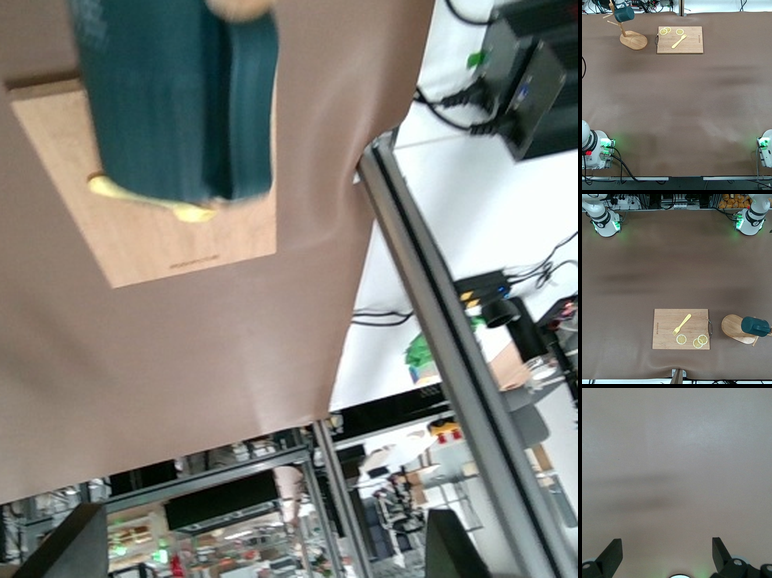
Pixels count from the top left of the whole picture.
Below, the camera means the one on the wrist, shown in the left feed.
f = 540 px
### On which side, left or right, of the fingers is the cup at pixel (173, 90)?
left

### how far ahead along the gripper direction is the cup at pixel (173, 90)
In meters, please.
0.046

### For alignment with the cup at pixel (173, 90), how much vertical motion in the tool frame does the gripper need? In meters, please. Use signs: + is down.
-0.148

